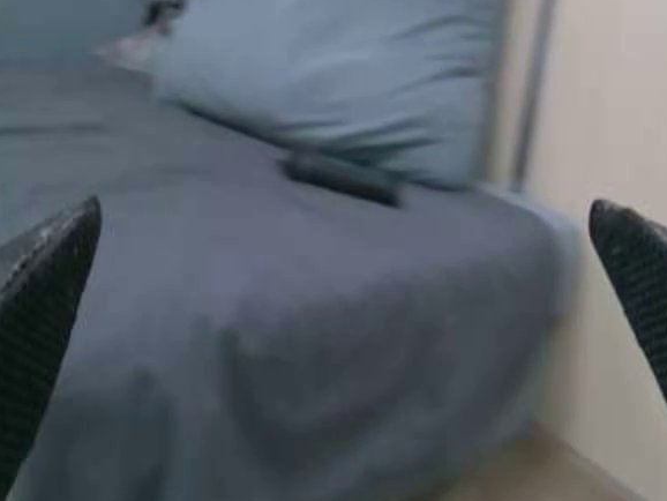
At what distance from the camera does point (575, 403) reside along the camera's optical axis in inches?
38.83

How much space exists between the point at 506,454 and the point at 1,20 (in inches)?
53.64

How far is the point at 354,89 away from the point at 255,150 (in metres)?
0.187

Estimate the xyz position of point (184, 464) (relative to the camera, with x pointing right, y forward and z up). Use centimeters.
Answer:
(-12.0, 45.0, -12.8)

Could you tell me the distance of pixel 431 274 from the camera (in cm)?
67.7

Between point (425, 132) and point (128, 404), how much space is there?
0.635 meters

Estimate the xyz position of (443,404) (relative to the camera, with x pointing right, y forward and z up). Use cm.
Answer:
(14.0, 74.8, -14.8)

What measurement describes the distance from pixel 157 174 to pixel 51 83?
49.4 centimetres

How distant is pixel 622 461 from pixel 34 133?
97.2 cm

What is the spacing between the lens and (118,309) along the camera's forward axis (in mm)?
446

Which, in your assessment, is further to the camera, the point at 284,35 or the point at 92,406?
the point at 284,35

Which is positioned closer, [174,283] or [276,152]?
[174,283]

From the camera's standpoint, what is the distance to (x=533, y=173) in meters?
0.990

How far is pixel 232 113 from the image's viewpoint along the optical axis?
3.306ft

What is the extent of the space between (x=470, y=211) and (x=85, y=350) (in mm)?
592

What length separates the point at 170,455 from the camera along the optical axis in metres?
0.442

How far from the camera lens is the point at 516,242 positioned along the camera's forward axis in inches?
32.67

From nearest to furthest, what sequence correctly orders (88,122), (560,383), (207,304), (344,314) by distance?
(207,304) < (344,314) < (88,122) < (560,383)

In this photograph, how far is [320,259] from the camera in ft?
1.982

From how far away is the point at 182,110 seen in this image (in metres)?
1.066

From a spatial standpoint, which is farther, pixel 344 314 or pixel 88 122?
pixel 88 122

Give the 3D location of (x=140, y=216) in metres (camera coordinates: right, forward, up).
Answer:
(-0.210, 0.592, 0.027)

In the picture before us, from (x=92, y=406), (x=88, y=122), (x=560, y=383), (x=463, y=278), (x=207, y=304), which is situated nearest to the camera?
(x=92, y=406)
